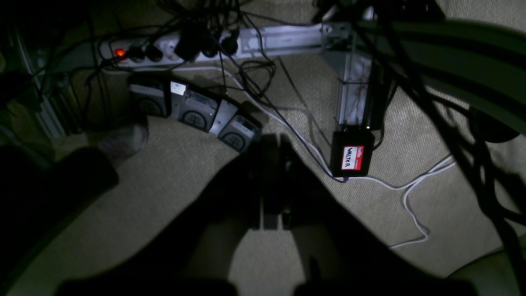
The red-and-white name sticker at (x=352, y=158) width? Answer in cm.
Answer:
5.2 cm
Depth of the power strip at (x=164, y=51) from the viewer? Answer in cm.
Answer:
49.5 cm
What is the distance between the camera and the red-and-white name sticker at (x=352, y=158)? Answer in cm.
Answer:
58.5 cm
